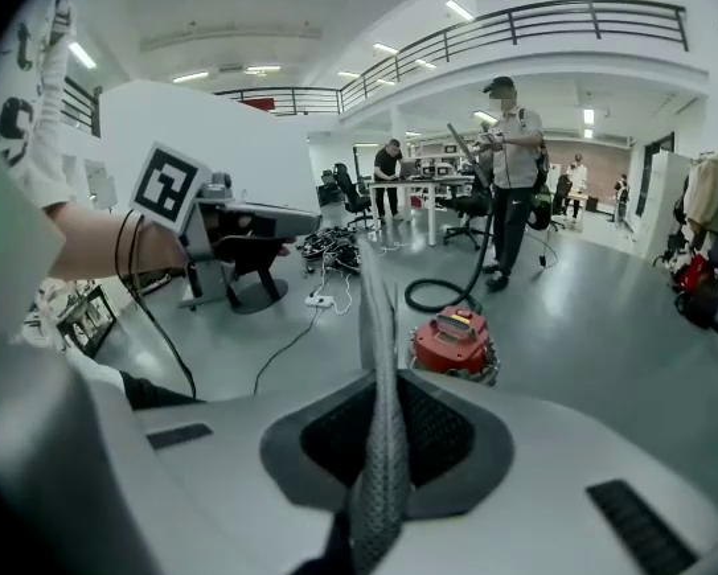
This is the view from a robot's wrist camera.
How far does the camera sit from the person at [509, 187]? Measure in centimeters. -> 107.5 cm
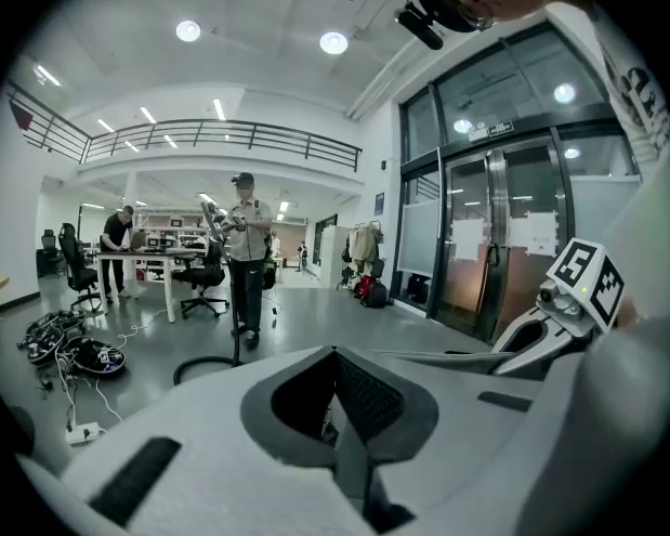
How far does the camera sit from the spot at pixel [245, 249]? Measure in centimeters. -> 135.1 cm
